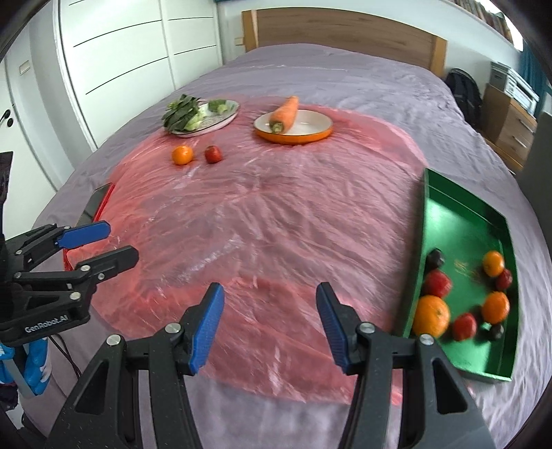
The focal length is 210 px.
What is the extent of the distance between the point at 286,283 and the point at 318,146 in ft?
0.884

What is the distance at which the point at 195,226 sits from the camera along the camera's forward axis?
0.259 m

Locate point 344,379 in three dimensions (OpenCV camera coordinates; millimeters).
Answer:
(62, 124, 138)

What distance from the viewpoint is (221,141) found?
403 millimetres

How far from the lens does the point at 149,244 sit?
0.245 metres

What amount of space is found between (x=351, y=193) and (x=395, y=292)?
0.142 meters

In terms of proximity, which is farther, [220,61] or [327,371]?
[220,61]

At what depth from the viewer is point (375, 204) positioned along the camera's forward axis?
0.257 m

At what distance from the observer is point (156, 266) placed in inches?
8.78

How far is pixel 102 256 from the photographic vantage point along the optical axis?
0.390 ft

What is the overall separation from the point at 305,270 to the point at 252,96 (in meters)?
0.564

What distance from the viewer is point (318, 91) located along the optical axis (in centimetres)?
58.2

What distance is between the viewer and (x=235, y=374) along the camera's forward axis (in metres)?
0.155

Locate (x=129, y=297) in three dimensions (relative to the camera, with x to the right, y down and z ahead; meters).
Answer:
(-0.161, 0.076, 0.198)

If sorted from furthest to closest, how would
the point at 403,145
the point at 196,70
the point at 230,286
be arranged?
the point at 196,70 > the point at 403,145 > the point at 230,286

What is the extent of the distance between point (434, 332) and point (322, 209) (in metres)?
0.194

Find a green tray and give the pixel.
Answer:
(459,221)
